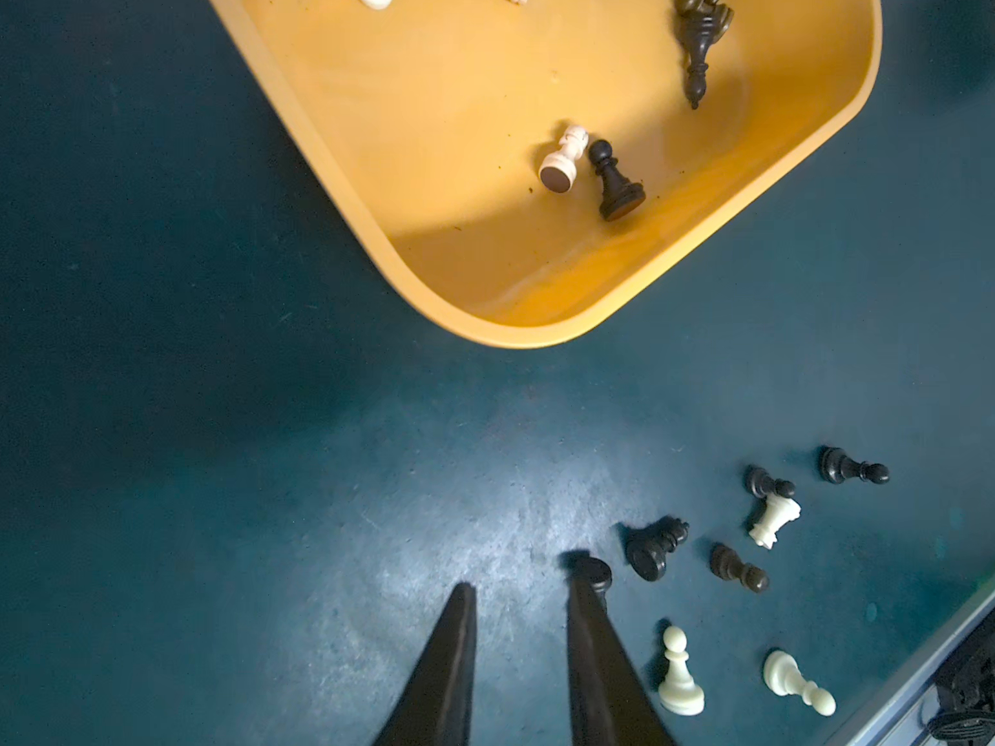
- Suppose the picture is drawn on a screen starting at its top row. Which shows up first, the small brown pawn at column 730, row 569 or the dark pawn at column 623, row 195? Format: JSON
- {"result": "the dark pawn"}
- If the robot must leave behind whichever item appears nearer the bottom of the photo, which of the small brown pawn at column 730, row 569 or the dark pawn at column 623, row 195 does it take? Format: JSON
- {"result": "the dark pawn"}
